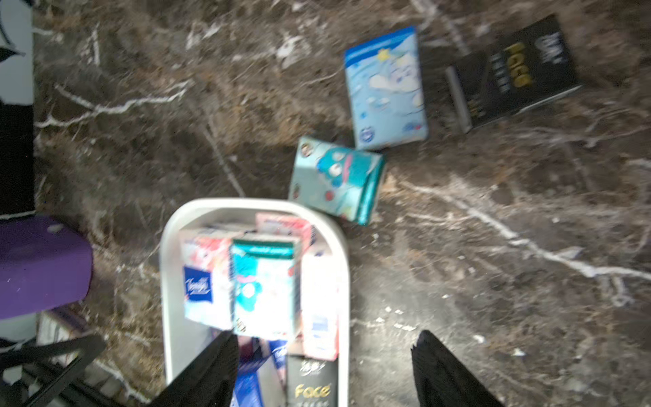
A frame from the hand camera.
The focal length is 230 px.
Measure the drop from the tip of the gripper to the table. 124 mm
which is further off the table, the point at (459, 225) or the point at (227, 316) the point at (227, 316)
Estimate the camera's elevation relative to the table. 211 mm
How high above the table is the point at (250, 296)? 63 mm
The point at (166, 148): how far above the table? 0 mm
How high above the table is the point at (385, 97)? 29 mm
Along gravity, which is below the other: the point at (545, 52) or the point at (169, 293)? the point at (545, 52)
